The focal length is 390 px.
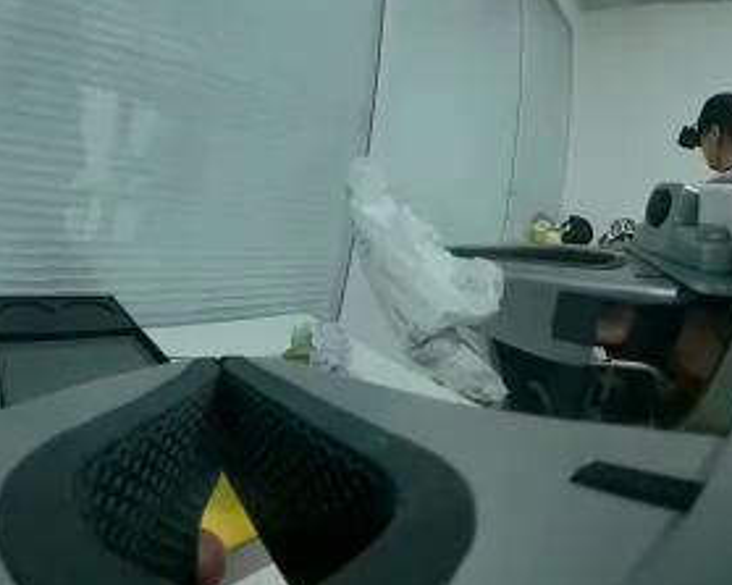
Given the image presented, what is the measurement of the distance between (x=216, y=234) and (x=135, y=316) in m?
0.218

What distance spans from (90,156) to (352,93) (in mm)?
633

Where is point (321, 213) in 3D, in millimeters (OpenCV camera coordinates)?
(-98, -179, 921)

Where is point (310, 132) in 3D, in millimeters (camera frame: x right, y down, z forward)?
(-105, -342, 817)

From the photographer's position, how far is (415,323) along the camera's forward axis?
0.157 metres

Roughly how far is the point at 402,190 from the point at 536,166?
1.302 m

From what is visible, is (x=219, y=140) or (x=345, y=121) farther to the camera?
(x=345, y=121)

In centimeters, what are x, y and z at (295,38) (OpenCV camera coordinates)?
(-11.5, -51.8, 70.6)

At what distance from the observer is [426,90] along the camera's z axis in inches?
44.44

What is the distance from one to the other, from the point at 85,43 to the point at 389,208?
57.5 centimetres

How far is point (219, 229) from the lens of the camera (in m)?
0.717

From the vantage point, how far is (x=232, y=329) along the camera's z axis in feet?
2.566

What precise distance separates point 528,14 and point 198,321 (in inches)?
80.84

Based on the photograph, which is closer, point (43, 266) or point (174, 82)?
point (43, 266)

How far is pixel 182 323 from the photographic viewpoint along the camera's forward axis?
2.378 ft

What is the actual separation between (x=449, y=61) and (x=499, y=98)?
46.3 cm

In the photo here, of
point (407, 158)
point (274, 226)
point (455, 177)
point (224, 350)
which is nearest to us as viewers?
point (224, 350)

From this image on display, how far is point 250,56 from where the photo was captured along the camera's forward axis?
640 millimetres

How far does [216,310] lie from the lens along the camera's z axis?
778mm

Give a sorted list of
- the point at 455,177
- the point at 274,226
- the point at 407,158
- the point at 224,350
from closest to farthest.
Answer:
the point at 224,350 → the point at 274,226 → the point at 407,158 → the point at 455,177

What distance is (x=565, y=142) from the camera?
255.1cm

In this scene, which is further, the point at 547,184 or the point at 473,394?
the point at 547,184

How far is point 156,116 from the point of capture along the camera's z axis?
54.0cm
